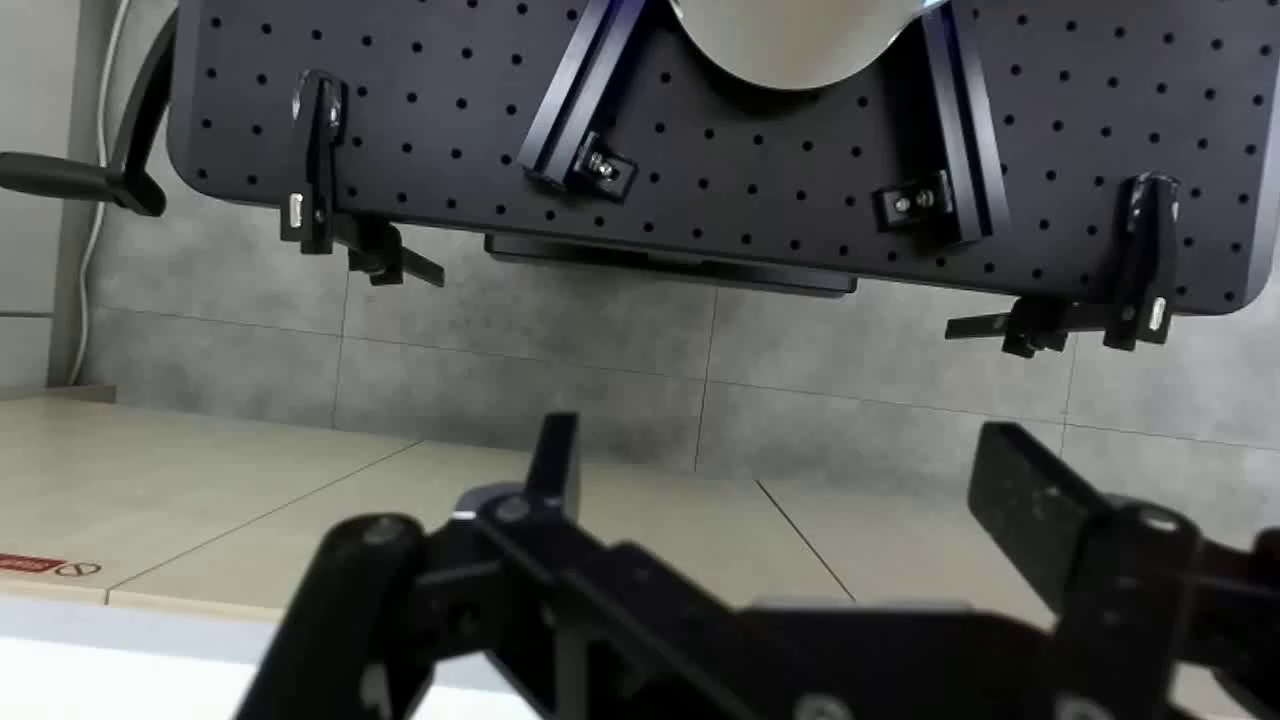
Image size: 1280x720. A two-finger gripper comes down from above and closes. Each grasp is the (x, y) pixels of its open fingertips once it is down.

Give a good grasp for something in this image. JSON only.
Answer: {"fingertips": [[1099, 261], [1179, 277]]}

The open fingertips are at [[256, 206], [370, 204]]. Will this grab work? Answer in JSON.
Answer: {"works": true}

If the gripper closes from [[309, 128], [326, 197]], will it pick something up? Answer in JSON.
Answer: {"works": false, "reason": "too_narrow"}

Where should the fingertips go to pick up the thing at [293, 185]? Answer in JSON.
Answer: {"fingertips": [[282, 161], [353, 164]]}

